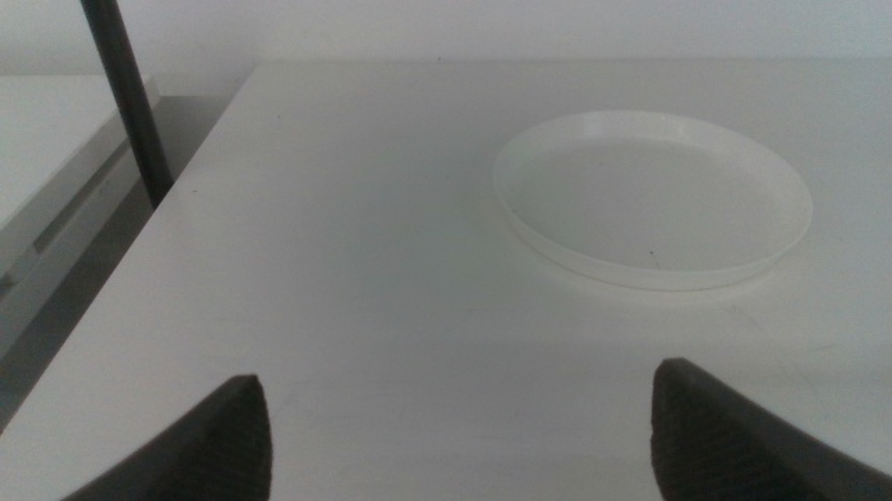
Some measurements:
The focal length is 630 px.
Q1. fingers to the white bowl at (652, 198) how far
Roughly is fine.
A1. That's about 313 mm.

